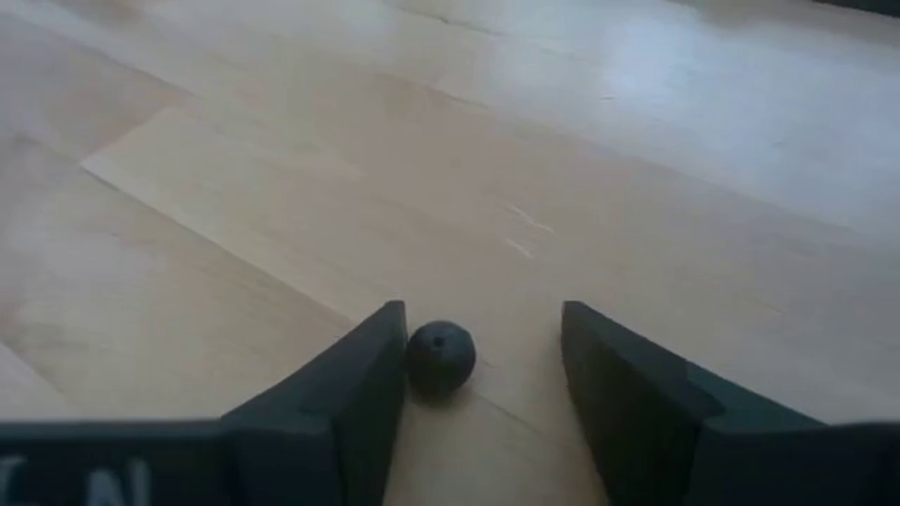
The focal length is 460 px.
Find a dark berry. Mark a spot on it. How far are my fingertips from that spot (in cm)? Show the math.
Where the fingertips would meet: pixel (492, 327), depth ≈ 10.9 cm
Dark berry: pixel (439, 356), depth ≈ 9.2 cm
Ahead = object depth − fingertip depth = 9.2 − 10.9 = -1.7 cm
Right of the fingertips ≈ -1.2 cm
Down from the fingertips ≈ 0.3 cm
Straight-line distance = √(ahead² + right² + down²) = √((-1.7)² + (-1.2)² + 0.3²) = 2.1 cm
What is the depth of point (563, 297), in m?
0.107
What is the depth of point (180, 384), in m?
0.101
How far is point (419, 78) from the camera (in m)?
0.153
